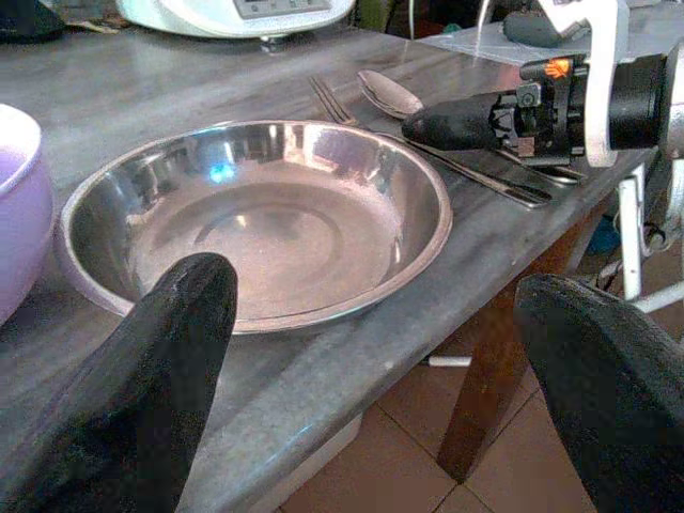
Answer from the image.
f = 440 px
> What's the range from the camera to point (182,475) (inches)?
Approximately 2.9 inches
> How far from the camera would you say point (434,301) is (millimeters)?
Approximately 190 millimeters
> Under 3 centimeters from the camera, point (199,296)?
No
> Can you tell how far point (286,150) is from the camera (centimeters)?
Approximately 25.5 centimeters
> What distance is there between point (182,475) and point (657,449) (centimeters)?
Approximately 7.3 centimeters
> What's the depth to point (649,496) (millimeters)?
Approximately 62 millimeters
